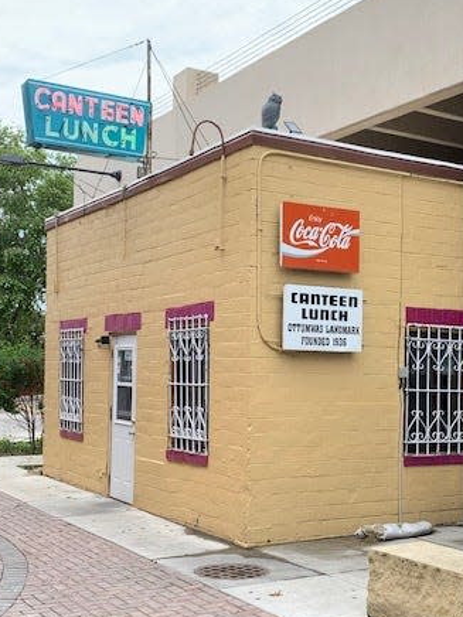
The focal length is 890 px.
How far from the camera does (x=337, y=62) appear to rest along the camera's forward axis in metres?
12.1

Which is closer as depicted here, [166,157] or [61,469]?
[61,469]

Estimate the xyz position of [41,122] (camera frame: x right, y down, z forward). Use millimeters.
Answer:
(-2741, -2689, 13211)

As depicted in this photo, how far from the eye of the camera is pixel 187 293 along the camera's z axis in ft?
32.3

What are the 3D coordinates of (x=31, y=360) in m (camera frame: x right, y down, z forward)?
(-3.88, 1.01, 17.52)

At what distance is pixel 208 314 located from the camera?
933cm

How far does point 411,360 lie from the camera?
971cm

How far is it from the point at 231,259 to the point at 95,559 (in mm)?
3165

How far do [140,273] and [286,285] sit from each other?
281cm

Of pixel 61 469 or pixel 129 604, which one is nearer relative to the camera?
pixel 129 604

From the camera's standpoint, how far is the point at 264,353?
864cm

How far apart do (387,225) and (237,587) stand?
4342 millimetres

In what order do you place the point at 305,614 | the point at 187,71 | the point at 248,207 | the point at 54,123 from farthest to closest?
1. the point at 187,71
2. the point at 54,123
3. the point at 248,207
4. the point at 305,614

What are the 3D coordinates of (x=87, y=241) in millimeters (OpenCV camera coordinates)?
(-2020, -938, 12673)

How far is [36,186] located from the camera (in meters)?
32.4

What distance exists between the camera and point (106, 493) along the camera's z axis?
1179cm

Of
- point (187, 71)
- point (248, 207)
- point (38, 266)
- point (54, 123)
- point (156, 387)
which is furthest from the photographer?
point (38, 266)

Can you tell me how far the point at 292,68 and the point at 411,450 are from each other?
6260mm

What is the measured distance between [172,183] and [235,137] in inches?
62.2

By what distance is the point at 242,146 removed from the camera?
29.0 feet

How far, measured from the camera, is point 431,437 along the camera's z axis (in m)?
9.76

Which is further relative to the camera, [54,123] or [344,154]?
[54,123]

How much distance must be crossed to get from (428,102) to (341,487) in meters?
4.72
